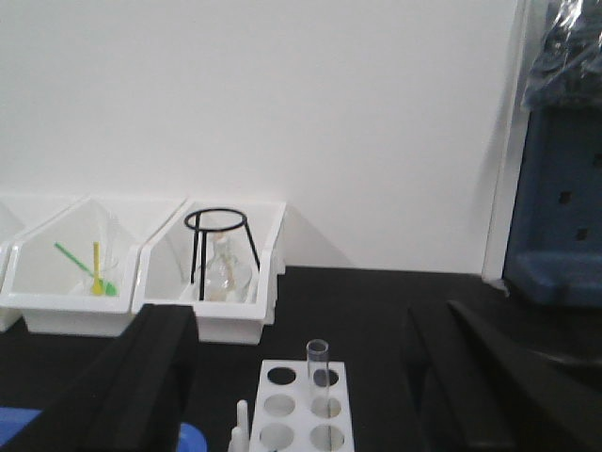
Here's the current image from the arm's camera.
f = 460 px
[request] Camera-to-pixel (576, 99) range?
[reply] 0.545 metres, roughly.
[request] I want to know how far pixel (22, 27) is from the camera.
[reply] 0.654 metres.
[request] how far is pixel (453, 155) from pixel (563, 415) in real life
[reply] 0.646 metres
[request] Can you tell how far pixel (265, 397) is from the camera?
[reply] Roughly 0.353 metres.
[request] Estimate the camera's range to pixel (563, 415).
[reply] 0.067 metres or so.
[request] Estimate depth: pixel (591, 336).
[reply] I'd say 0.583 metres.
[request] Depth estimate for pixel (492, 335), please.
[reply] Maybe 0.094 metres.
